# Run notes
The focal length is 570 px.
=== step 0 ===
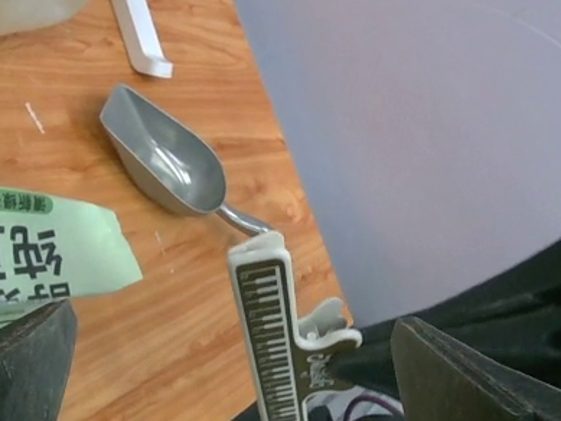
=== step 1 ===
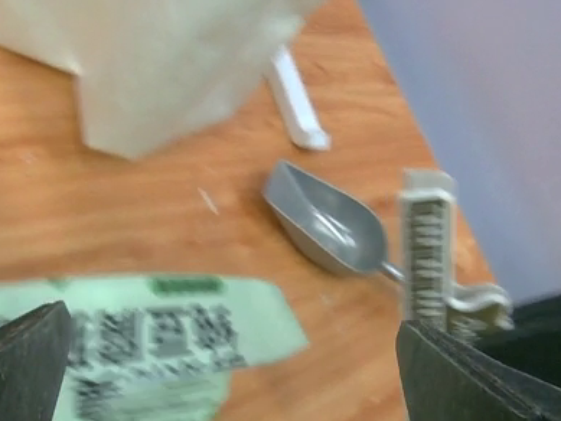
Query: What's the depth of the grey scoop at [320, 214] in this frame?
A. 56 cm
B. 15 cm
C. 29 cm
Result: A. 56 cm
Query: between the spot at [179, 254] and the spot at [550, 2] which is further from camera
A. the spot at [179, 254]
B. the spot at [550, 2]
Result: B. the spot at [550, 2]
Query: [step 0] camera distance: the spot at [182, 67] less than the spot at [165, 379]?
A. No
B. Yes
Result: A. No
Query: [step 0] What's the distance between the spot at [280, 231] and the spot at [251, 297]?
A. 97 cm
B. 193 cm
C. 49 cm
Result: C. 49 cm
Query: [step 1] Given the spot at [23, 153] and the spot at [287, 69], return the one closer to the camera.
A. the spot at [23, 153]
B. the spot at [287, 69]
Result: A. the spot at [23, 153]
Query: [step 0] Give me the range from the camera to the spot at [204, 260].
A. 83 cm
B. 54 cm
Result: B. 54 cm
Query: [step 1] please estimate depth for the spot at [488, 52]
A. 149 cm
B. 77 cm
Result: B. 77 cm
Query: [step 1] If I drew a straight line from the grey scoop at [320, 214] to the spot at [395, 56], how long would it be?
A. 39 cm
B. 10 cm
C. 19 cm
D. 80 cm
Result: A. 39 cm
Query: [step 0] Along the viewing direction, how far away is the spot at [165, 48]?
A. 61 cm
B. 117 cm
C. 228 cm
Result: A. 61 cm
